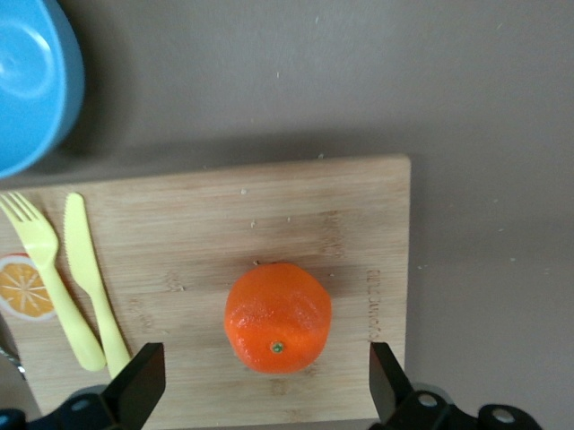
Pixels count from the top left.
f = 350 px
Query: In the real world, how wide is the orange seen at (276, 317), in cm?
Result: I'd say 7.1 centimetres.
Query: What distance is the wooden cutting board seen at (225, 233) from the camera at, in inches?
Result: The depth is 10.0 inches.
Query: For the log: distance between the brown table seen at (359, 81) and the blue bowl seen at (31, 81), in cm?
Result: Around 20.7 centimetres, point to point.
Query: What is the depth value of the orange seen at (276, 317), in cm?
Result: That's 21.5 centimetres.
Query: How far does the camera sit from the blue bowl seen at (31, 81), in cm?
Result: About 21.5 centimetres.
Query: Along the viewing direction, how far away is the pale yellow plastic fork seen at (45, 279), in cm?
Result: Roughly 25.7 centimetres from the viewpoint.
